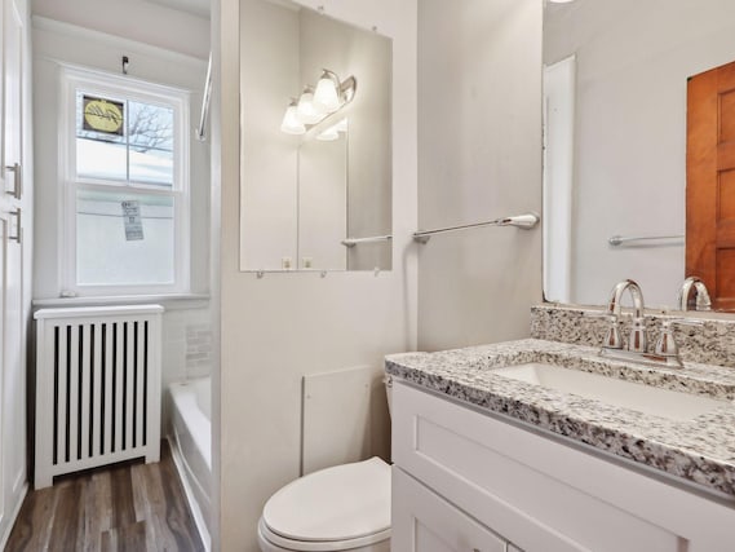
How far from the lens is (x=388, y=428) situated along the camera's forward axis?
5.35 feet

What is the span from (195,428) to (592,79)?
213 centimetres

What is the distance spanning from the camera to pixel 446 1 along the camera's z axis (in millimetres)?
1543

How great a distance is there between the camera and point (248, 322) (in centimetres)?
131

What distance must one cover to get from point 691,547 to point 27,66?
9.46 feet

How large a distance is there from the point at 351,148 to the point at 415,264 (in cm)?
57

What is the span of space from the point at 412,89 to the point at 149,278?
2000mm

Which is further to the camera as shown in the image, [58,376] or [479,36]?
[58,376]

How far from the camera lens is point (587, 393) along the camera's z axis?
900mm

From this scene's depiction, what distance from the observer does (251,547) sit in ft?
4.34

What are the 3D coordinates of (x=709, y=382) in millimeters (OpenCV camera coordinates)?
(631, 196, 730)

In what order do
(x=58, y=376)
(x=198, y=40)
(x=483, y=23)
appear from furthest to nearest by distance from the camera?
1. (x=198, y=40)
2. (x=58, y=376)
3. (x=483, y=23)

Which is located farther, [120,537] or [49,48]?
[49,48]

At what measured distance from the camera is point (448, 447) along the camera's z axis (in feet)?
2.44

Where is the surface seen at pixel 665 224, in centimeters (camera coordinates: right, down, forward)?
(70, -12, 93)

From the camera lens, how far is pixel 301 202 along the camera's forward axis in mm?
1518

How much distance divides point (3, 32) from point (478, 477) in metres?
2.09

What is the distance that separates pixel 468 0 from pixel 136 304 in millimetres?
2375

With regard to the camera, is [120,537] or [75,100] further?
[75,100]

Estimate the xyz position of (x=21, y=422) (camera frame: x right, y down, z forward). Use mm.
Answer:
(-1648, 694, 1759)

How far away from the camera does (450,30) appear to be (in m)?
1.52

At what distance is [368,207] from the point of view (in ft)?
5.42

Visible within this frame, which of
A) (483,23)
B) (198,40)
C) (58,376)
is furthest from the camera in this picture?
(198,40)
